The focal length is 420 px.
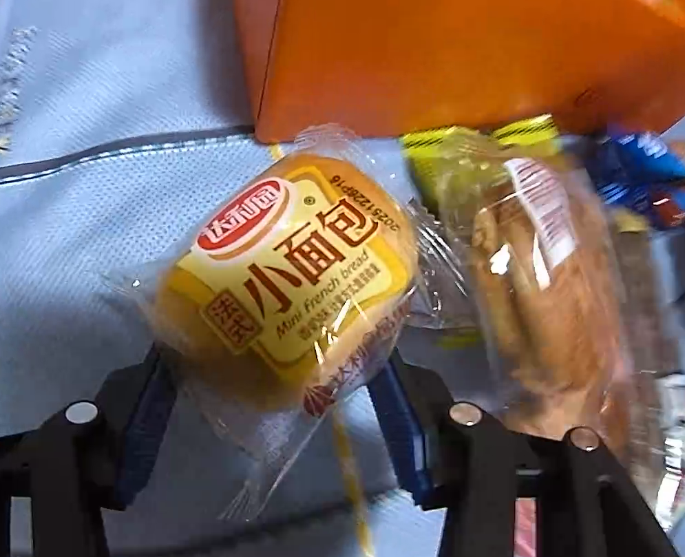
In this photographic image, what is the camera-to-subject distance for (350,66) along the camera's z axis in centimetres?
12.6

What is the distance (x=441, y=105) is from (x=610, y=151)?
0.411 ft

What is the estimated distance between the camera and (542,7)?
0.108 meters

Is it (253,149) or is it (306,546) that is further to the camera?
(253,149)

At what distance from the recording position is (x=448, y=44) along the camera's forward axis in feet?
0.403

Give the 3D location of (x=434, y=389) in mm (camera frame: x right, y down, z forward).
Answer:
(21, 25, 93)

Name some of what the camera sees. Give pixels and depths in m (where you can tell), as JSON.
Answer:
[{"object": "wrapped brown pastry", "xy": [545, 298]}, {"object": "blue cloth", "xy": [37, 222], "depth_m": 0.133}, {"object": "wrapped mini French bread bun", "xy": [287, 270], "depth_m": 0.089}, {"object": "orange box", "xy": [449, 50], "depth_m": 0.126}]

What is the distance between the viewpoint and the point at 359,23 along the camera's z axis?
0.107 meters

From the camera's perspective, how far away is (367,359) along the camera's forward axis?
0.093 metres

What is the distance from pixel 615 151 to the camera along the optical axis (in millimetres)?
200

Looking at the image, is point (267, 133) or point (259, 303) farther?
point (267, 133)

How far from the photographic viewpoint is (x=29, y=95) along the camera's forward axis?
0.468 ft

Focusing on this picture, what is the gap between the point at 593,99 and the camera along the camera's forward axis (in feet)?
0.583

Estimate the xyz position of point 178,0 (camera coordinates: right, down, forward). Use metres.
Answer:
(-0.084, -0.149, 0.178)

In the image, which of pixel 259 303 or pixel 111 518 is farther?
pixel 111 518

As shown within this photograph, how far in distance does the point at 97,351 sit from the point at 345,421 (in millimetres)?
93

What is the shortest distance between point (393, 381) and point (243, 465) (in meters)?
0.075

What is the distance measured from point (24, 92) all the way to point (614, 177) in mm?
318
